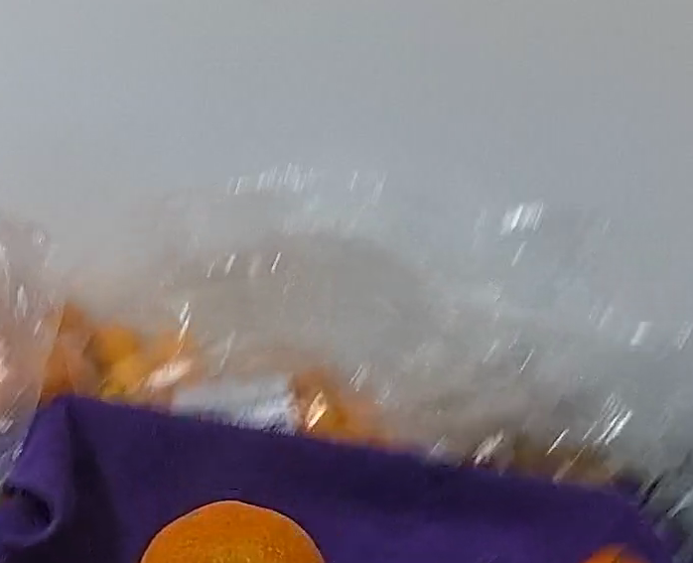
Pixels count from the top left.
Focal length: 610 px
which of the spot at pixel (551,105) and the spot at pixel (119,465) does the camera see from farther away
spot at pixel (551,105)
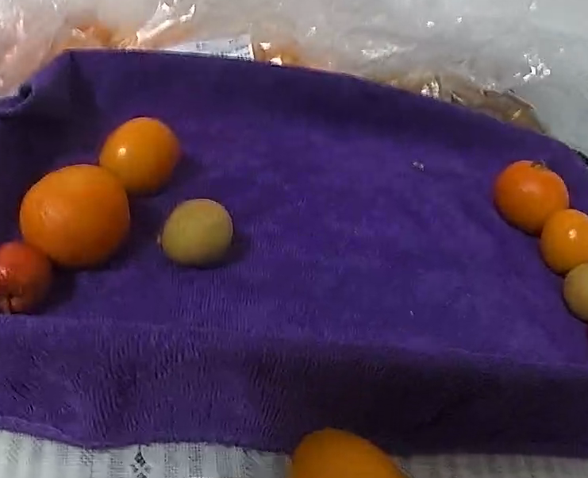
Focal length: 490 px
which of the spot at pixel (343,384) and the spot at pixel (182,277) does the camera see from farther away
spot at pixel (182,277)
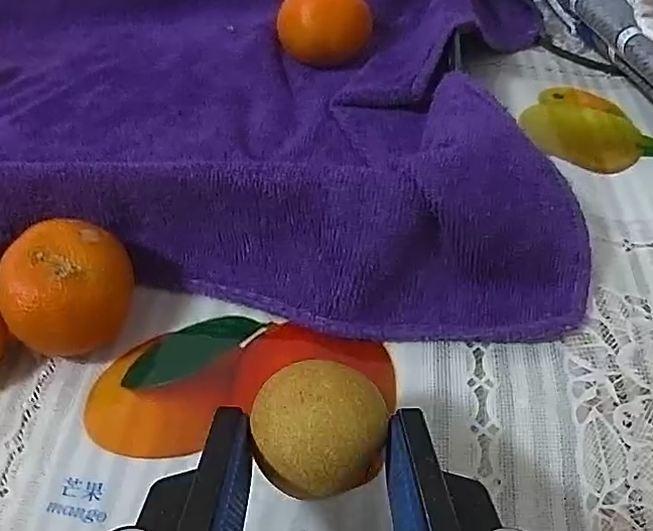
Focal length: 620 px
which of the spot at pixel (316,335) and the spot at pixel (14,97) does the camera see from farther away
spot at pixel (14,97)
